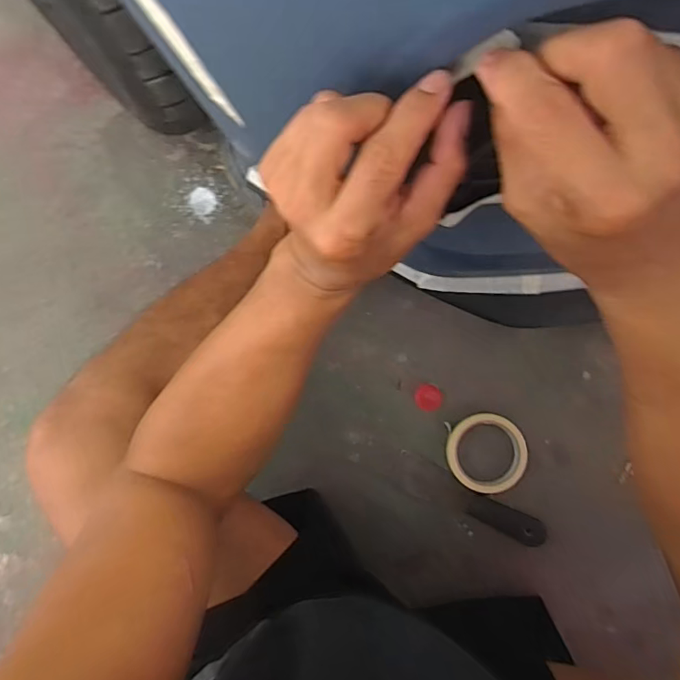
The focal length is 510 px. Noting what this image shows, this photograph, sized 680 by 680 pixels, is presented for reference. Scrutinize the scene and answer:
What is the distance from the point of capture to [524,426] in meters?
0.69

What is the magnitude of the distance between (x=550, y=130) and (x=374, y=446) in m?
0.54

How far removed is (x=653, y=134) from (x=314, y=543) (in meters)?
0.54

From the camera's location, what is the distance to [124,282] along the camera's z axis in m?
0.75

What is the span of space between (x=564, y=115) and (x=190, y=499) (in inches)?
11.62

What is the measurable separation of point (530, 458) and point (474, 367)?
0.14 m

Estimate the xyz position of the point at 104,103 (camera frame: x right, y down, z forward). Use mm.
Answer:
(-367, -369, 799)

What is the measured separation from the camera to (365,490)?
0.68m

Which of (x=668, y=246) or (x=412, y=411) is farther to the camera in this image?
(x=412, y=411)

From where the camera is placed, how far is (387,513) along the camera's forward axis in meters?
0.68

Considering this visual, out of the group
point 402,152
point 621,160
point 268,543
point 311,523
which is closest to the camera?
point 621,160

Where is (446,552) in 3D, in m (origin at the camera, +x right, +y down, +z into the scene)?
(0.137, 0.273, 0.661)

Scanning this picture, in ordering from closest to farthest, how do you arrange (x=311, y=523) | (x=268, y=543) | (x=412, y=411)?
(x=268, y=543) → (x=311, y=523) → (x=412, y=411)

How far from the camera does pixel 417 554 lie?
2.178ft

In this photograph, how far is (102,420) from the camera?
436 millimetres

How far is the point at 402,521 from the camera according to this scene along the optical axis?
0.67 m

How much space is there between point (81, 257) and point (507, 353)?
62.9 centimetres

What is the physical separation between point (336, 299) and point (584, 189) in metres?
0.15

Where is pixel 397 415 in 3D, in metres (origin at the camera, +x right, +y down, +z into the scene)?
(0.077, 0.102, 0.690)

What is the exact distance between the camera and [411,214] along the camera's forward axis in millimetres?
265

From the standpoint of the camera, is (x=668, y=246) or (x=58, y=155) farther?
(x=58, y=155)

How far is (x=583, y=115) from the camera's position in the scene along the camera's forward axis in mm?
188
